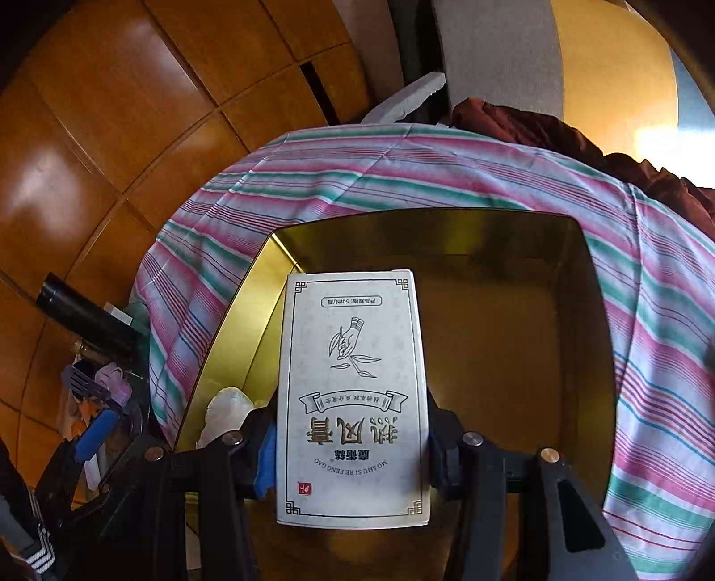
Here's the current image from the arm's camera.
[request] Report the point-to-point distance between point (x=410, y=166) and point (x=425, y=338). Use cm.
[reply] Estimated: 24.1 cm.
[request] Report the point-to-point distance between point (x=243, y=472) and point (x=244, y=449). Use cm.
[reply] Estimated: 0.8 cm.
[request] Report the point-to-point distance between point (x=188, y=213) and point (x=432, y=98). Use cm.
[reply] Estimated: 81.8 cm.
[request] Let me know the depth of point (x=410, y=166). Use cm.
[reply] Close to 31.6 cm.
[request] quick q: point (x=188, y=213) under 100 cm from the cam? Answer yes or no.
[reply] yes
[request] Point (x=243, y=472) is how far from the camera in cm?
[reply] It's about 6.6 cm away.
